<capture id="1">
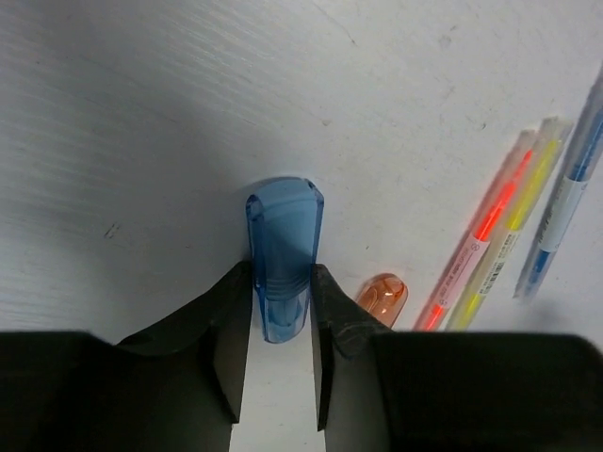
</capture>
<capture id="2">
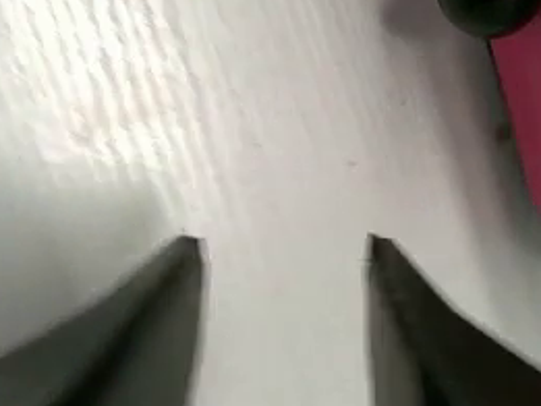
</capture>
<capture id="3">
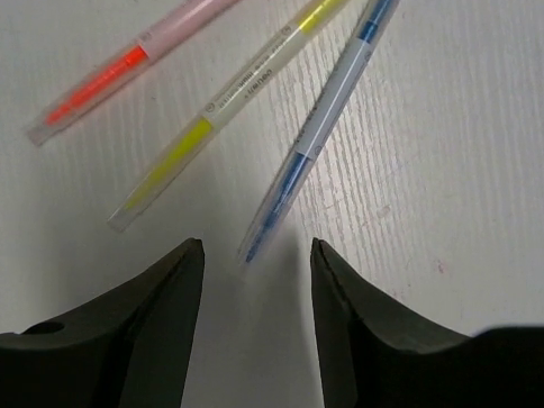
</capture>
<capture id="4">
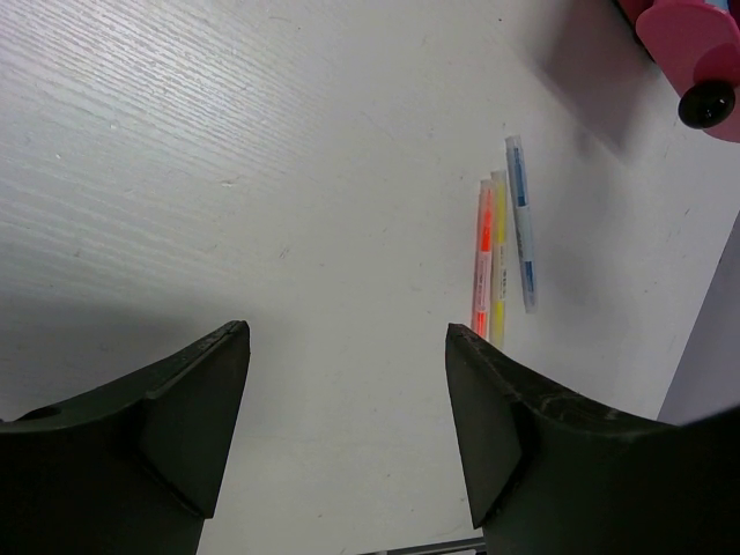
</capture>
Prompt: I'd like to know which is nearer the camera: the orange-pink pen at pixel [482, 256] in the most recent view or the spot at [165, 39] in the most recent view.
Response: The spot at [165, 39] in the most recent view.

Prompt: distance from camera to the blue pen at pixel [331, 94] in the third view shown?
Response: About 17.1 centimeters.

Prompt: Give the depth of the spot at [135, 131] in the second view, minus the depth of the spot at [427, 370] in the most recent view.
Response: -11.5 centimeters.

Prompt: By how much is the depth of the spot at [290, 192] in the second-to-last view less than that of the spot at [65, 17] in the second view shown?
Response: 4.5 centimeters.

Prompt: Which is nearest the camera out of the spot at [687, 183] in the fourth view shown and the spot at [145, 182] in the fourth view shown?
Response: The spot at [145, 182] in the fourth view shown.

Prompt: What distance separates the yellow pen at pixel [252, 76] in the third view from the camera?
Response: About 16.9 centimeters.

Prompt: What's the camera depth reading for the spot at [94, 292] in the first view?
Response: About 13.4 centimeters.

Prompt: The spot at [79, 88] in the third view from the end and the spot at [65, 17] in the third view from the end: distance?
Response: About 1.9 centimeters.

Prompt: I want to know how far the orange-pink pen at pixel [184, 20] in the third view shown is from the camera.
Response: About 16.7 centimeters.

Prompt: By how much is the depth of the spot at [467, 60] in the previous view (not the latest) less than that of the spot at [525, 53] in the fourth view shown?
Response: 14.6 centimeters.

